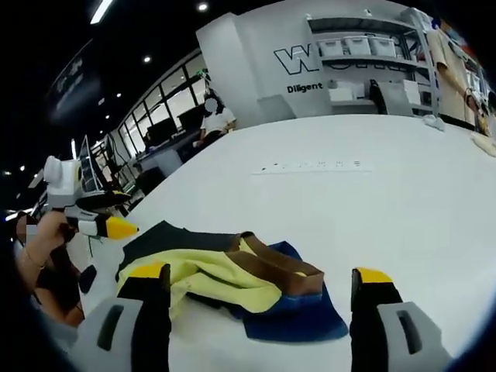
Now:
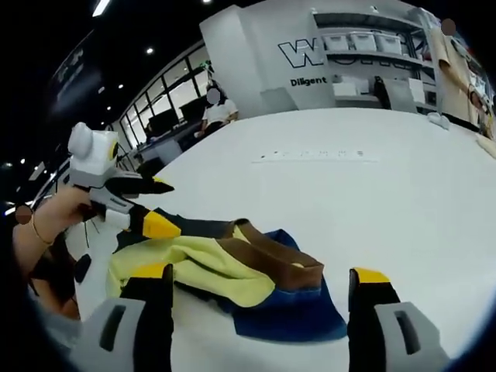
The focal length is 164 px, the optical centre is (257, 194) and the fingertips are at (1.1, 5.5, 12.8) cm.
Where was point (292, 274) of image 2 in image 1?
[296, 282]
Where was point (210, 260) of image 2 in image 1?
[220, 271]
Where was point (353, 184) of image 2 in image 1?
[350, 194]
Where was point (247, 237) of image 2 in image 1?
[253, 249]
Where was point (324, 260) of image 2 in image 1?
[325, 267]
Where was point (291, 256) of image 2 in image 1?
[294, 266]
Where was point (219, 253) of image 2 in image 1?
[229, 265]
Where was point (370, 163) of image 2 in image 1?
[366, 172]
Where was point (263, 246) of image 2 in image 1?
[268, 257]
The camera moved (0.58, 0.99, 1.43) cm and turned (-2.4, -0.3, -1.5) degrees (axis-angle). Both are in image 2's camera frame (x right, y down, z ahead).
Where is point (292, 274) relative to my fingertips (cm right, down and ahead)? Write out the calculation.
Match in image 1: (296, 282)
Lens distortion: too large to triangulate
Depth ≈ 10.9 cm
Right of the camera ≈ 2.6 cm
Down from the camera ≈ 6.0 cm
Offset = (right, down, depth) - fingertips = (2.6, 6.0, 10.9) - (1.1, 5.5, 12.8) = (1.5, 0.5, -1.9) cm
Is that point where the fingertips would close? yes
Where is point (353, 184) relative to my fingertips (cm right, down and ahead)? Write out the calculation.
Match in image 1: (350, 194)
Lens distortion: too large to triangulate
Depth ≈ 22.8 cm
Right of the camera ≈ 15.2 cm
Down from the camera ≈ -1.5 cm
Offset = (right, down, depth) - fingertips = (15.2, -1.5, 22.8) - (1.1, 5.5, 12.8) = (14.1, -7.0, 10.0) cm
Is that point where the fingertips would close? no
